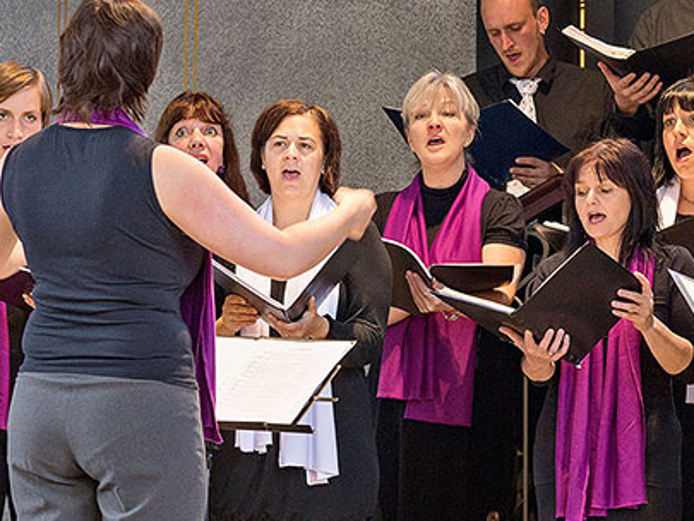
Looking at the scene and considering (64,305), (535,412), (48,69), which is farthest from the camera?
(48,69)

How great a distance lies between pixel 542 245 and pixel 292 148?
1.96 meters

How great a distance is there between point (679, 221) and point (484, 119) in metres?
1.57

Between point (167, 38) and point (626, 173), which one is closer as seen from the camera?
point (626, 173)

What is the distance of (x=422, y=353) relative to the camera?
834cm

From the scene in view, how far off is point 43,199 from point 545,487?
8.16ft

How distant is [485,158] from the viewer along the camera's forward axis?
370 inches

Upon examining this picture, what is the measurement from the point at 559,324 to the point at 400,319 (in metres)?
1.21

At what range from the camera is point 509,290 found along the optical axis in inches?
322

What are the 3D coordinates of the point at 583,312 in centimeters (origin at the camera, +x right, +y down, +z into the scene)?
(53, 12, 713)

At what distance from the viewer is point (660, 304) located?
7.51 metres

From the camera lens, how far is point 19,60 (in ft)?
39.5

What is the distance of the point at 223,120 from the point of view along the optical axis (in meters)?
8.52

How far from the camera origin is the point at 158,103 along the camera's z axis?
13.0 m

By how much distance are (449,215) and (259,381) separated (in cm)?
177

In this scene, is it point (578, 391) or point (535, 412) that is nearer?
point (578, 391)

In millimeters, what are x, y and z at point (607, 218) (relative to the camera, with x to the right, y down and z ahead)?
(612, -99, 7514)

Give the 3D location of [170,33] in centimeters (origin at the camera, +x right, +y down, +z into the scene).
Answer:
(-72, -92, 1301)

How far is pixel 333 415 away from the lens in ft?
24.4

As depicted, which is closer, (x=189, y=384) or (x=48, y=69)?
(x=189, y=384)

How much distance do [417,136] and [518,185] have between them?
45.6 inches

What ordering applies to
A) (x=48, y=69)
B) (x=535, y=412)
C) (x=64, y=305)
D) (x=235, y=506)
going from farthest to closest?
(x=48, y=69) > (x=535, y=412) > (x=235, y=506) > (x=64, y=305)

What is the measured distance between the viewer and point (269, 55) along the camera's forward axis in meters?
12.8
